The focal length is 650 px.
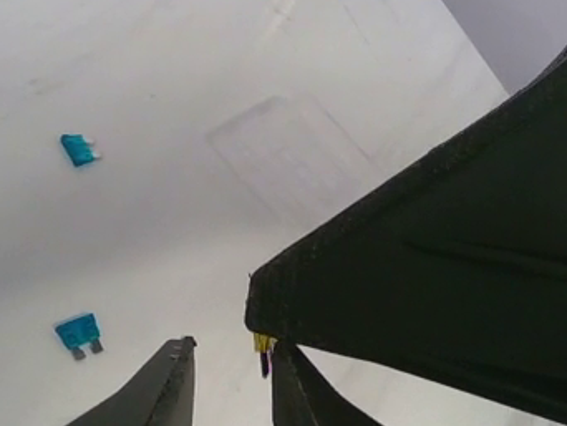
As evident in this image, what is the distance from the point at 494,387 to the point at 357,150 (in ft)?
1.235

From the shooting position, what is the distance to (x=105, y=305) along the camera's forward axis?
0.303 m

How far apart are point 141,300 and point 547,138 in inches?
9.45

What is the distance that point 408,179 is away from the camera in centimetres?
11.6

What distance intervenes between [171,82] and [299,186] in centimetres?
10.4

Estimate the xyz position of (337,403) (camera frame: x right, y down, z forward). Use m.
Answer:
(0.009, 0.031, 0.104)

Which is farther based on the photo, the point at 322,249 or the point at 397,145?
the point at 397,145

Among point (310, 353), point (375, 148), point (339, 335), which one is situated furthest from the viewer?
point (375, 148)

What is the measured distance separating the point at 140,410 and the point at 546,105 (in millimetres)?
81

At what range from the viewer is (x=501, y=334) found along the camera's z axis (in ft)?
0.378

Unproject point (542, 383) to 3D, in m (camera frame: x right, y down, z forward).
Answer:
(0.044, 0.029, 0.112)

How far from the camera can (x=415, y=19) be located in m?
0.643

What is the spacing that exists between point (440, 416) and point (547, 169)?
30.0 centimetres

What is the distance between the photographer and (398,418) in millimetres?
363

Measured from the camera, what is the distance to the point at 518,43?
2.255 ft

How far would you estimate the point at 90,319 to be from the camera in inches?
11.48

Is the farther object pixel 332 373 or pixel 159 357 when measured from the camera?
pixel 332 373

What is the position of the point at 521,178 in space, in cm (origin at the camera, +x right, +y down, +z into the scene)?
(3.9, -0.6, 11.2)

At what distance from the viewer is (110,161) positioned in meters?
0.352

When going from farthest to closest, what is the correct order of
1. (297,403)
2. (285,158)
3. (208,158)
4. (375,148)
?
(375,148) > (285,158) > (208,158) > (297,403)

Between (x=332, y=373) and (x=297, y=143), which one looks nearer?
(x=332, y=373)

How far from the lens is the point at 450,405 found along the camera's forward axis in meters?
0.390
